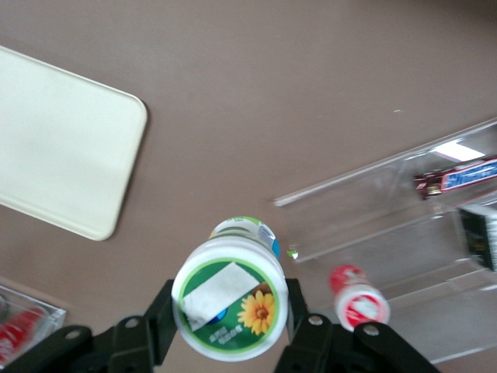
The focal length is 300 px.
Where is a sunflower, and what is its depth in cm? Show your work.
Pixel: (256, 316)
Endpoints: (251, 329), (263, 294)
Apparent size = sqrt((263 - 251)^2 + (329 - 294)^2) = 37 px
True size ≈ 1.8 cm
Depth = focal length * true size / apparent size = 300 * 1.8 / 37 = 14.6 cm
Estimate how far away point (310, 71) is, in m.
0.484
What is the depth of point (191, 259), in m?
0.138
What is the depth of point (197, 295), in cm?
13.6
